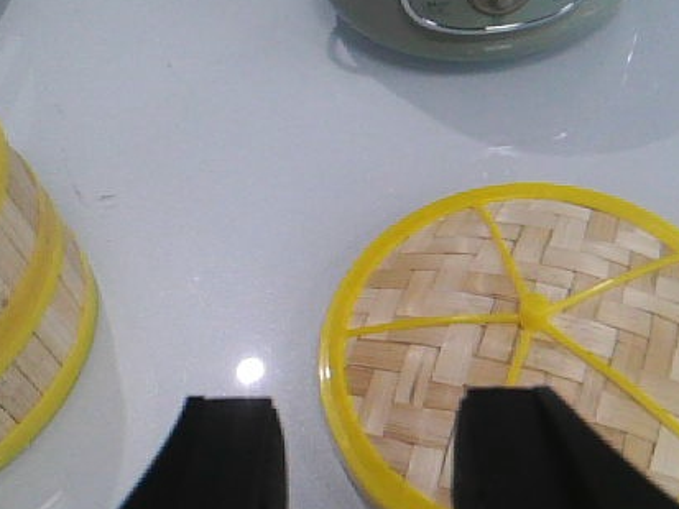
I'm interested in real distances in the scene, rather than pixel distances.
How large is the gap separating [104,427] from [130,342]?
0.052 metres

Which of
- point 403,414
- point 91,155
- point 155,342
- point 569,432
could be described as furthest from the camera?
point 91,155

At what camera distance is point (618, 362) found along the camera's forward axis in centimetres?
38.1

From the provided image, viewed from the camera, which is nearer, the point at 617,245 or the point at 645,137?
the point at 617,245

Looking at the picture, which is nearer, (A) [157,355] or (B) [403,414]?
(B) [403,414]

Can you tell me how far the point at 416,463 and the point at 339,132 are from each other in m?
0.252

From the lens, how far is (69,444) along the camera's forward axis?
0.429 metres

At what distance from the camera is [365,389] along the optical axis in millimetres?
401

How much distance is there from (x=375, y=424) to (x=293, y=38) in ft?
1.115

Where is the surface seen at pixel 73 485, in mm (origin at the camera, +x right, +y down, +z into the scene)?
(-134, 116, 415)

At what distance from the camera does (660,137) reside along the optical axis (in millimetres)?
508

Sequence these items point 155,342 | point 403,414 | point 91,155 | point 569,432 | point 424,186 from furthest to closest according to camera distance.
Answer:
point 91,155, point 424,186, point 155,342, point 403,414, point 569,432

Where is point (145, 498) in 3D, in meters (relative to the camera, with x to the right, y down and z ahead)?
(-0.021, 0.026, 0.088)

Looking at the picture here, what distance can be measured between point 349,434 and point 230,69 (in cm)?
32.0

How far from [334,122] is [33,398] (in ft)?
0.856

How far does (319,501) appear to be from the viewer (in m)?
0.393

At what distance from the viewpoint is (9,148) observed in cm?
40.4

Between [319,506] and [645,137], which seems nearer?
[319,506]

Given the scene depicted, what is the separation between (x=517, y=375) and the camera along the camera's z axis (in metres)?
0.380

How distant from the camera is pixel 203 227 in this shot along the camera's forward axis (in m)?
0.510

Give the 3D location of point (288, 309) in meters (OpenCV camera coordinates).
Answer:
(-0.029, 0.031, 0.464)

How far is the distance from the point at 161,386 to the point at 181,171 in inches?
6.40

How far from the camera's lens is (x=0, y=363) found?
1.292 feet
